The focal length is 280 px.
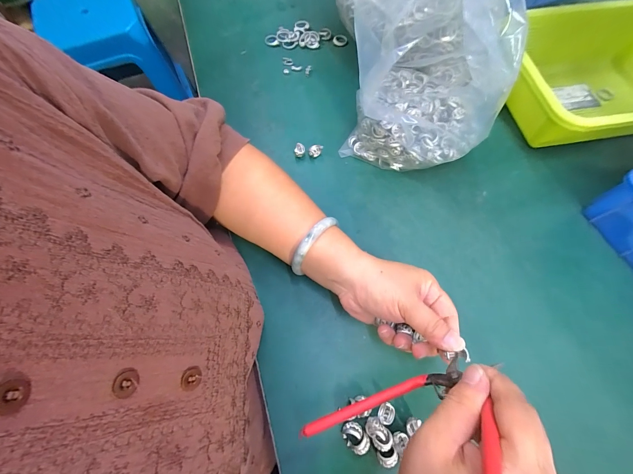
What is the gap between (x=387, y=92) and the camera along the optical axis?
0.331 m

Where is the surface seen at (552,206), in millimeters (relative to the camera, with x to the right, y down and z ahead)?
(299, -39, 355)

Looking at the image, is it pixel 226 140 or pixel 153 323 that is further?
pixel 226 140

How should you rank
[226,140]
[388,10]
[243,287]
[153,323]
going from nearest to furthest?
[153,323], [243,287], [226,140], [388,10]

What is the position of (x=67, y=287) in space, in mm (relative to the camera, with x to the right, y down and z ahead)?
(-126, 25, 141)

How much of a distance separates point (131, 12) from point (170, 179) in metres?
0.988

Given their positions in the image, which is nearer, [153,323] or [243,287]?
[153,323]

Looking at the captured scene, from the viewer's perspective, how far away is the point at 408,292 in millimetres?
231

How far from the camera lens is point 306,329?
0.297m

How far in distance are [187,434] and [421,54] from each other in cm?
43.7

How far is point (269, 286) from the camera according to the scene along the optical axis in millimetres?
311

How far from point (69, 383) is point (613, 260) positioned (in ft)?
1.657

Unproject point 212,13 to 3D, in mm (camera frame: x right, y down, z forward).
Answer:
(-175, -375, 469)

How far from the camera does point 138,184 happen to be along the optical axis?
191 mm

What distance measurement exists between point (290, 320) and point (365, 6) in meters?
0.370

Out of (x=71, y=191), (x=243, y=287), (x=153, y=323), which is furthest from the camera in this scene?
(x=243, y=287)

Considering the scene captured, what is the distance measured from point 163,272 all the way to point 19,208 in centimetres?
7.2

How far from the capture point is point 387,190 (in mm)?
354

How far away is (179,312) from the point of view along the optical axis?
17.9 cm

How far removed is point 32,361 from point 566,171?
54.8 cm

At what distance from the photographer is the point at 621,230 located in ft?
1.041

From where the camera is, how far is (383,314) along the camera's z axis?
9.39 inches

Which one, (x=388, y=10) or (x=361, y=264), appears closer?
(x=361, y=264)
